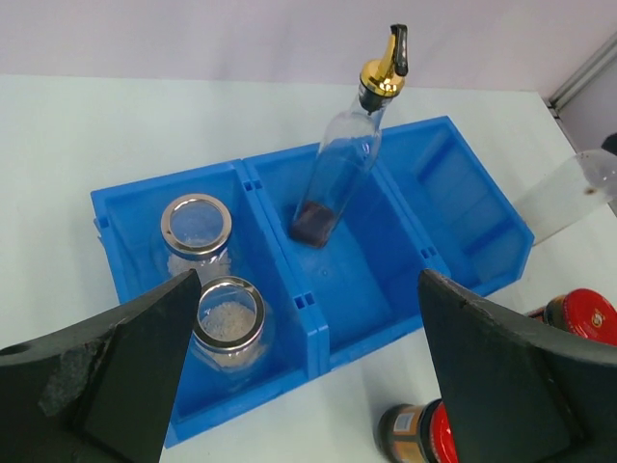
<question>Depth estimate for the surface at (339, 437), please. Use cm.</question>
<answer>40.6 centimetres.</answer>
<question>Let me know the depth of the surface at (174, 73). Use cm.</question>
<answer>58.1 centimetres.</answer>
<question>Give the depth of the surface at (100, 199) relative to the camera. Use cm.</question>
<answer>35.3 centimetres.</answer>
<question>In this image, is the surface at (350, 422) over 80 centimetres away from the camera?</question>
<answer>No.</answer>
<question>Farther one, the surface at (121, 219) or the surface at (132, 44)?</question>
<answer>The surface at (132, 44).</answer>
<question>I want to know how far the surface at (206, 60) is from the camera. Use cm.</question>
<answer>57.2 centimetres.</answer>
<question>Estimate the real-world distance between the surface at (339, 437) and the surface at (121, 219). Use cm.</question>
<answer>32.7 centimetres.</answer>
